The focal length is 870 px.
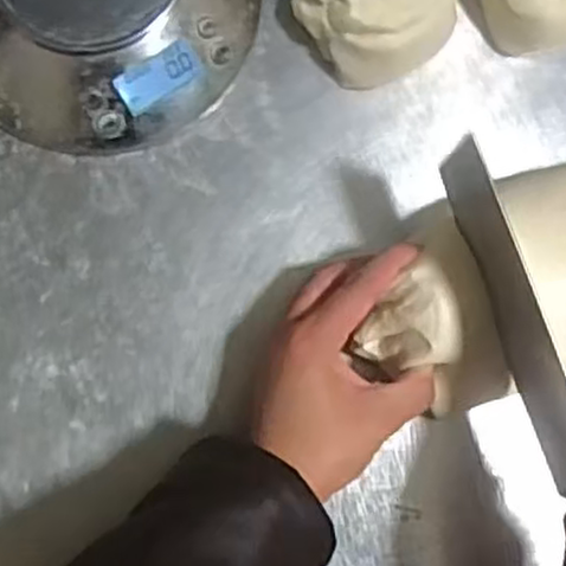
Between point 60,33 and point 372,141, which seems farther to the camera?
point 372,141

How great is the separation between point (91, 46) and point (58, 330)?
164 millimetres

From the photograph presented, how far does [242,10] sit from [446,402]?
0.257 metres

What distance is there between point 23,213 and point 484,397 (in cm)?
28.8

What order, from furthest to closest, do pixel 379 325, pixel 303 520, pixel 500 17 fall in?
pixel 500 17 → pixel 379 325 → pixel 303 520

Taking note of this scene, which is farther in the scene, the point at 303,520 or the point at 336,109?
the point at 336,109

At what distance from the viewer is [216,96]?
0.519 m

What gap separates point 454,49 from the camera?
0.536m

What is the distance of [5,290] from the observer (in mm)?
511

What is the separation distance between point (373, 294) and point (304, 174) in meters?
0.101

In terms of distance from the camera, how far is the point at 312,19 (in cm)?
50.1

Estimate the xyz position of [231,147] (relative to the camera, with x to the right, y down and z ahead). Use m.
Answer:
(-0.031, -0.082, 0.524)

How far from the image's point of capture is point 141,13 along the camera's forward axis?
474mm

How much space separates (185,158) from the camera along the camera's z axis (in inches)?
20.55

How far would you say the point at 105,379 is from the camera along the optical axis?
50.8 cm

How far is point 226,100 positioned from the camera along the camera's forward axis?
524 millimetres

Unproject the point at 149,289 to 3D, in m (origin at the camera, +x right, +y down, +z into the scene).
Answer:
(-0.079, 0.004, 0.516)

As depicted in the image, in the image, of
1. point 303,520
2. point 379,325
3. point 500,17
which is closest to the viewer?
point 303,520

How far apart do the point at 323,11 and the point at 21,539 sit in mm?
349

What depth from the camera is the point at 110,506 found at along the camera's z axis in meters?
0.505

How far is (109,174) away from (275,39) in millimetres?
130

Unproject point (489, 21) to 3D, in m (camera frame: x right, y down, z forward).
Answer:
(0.125, -0.158, 0.526)

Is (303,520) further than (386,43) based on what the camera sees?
No
